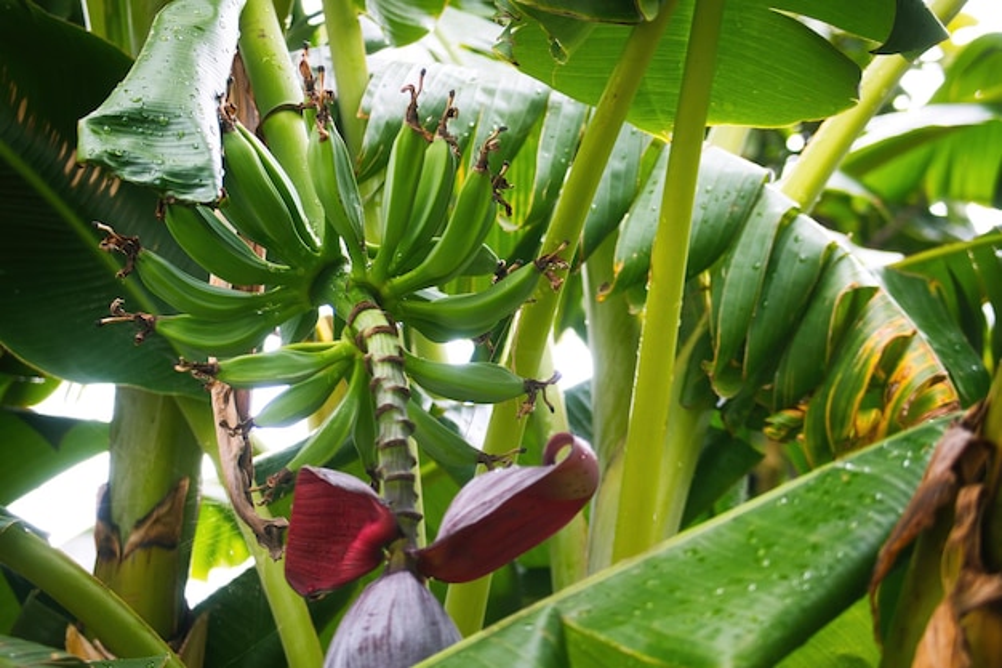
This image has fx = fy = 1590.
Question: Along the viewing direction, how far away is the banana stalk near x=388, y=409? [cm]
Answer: Maybe 99.2 cm.

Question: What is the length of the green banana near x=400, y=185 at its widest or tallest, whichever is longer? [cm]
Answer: I make the green banana near x=400, y=185 about 16.0 cm.

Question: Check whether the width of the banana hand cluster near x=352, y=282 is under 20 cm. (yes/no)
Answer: no

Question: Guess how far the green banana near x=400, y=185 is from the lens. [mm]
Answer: Estimated at 1185 mm.

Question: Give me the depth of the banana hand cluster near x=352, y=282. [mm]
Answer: Its depth is about 1149 mm.

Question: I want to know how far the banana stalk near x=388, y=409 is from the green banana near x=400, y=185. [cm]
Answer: Around 24.9 cm.

